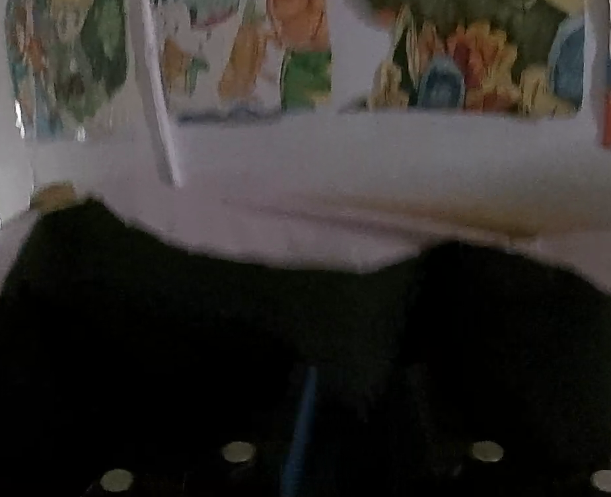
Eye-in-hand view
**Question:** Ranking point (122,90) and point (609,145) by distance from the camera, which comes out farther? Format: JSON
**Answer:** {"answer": "point (122,90)"}

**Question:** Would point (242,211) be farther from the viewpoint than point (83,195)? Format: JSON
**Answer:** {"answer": false}

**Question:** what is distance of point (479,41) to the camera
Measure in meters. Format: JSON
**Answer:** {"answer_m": 0.334}

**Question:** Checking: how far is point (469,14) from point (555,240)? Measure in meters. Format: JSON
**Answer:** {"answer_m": 0.231}

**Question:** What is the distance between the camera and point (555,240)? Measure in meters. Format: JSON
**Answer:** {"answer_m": 0.304}

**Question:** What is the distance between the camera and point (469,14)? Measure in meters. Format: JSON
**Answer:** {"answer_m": 0.323}

